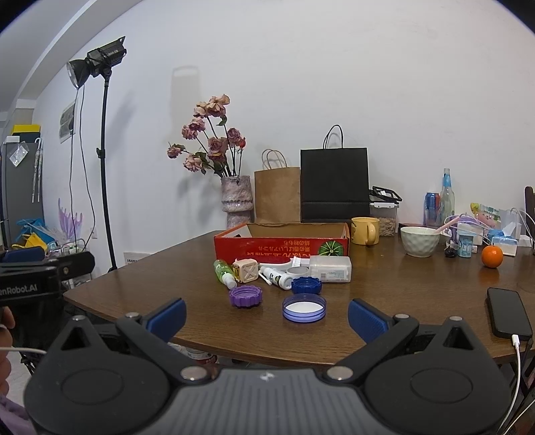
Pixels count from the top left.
Of the purple cap at (246, 295) and the yellow mug, is the purple cap at (246, 295) the one that isn't nearer the camera?

no

If a sideways scanning beam hits the yellow mug after the purple cap at (246, 295), is it travelling toward the left or right?

right

Suppose the yellow mug and the purple cap at (246, 295) were shifted, keeping their distances from the camera, so it looked straight through both. Which would be at the back, the purple cap at (246, 295) or the yellow mug?

the yellow mug

If the yellow mug were knocked straight sideways toward the closer of the photo's left and right edges, which edge would it head for, left or right?

right

